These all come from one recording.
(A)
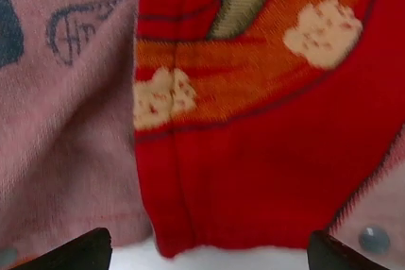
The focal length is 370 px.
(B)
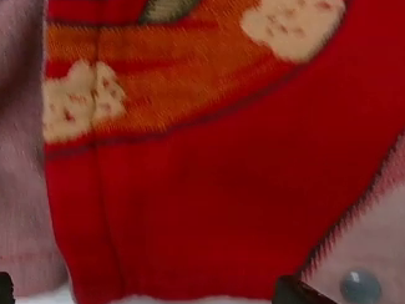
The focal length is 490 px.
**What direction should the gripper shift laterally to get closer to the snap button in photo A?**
Right.

